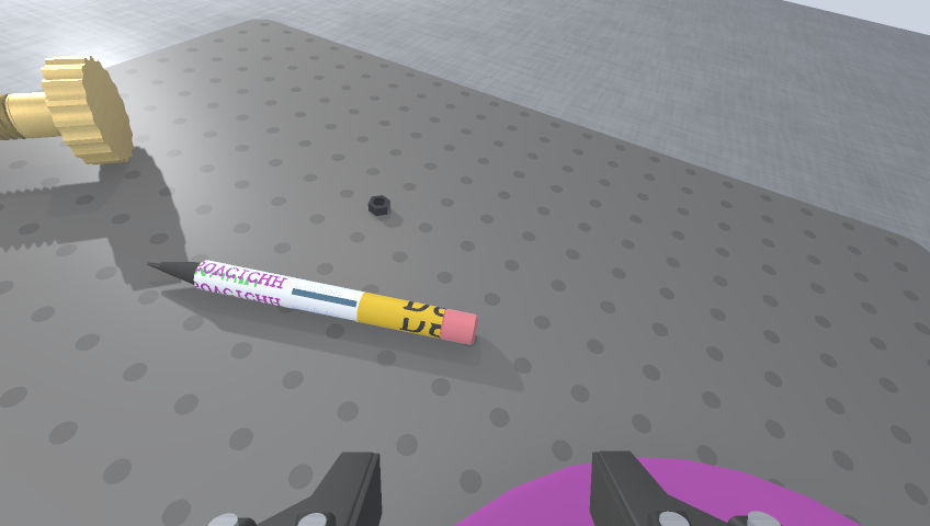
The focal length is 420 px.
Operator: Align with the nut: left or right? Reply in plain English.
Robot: Left, as far as I can tell.
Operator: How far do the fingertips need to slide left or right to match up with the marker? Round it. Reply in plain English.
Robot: Roughly 6 cm to the left for the marker.
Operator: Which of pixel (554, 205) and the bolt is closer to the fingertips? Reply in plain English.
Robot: Pixel (554, 205) is nearer.
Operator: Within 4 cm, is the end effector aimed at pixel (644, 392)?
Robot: No
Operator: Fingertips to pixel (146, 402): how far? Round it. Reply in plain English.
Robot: Estimated at 12 cm.
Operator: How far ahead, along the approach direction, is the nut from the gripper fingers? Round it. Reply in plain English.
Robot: The nut is 13 cm ahead.
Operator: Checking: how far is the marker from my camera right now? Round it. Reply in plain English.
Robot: Approximately 16 cm.
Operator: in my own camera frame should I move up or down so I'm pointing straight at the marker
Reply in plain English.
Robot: Up from the camera's view.
